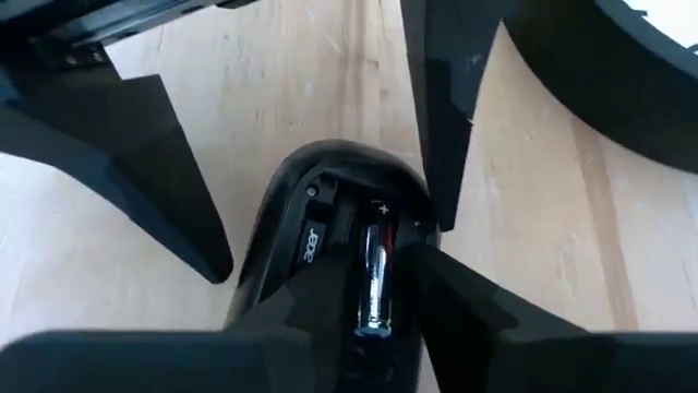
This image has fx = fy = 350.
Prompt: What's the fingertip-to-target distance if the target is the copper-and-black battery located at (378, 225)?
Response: 1.8 centimeters in a straight line.

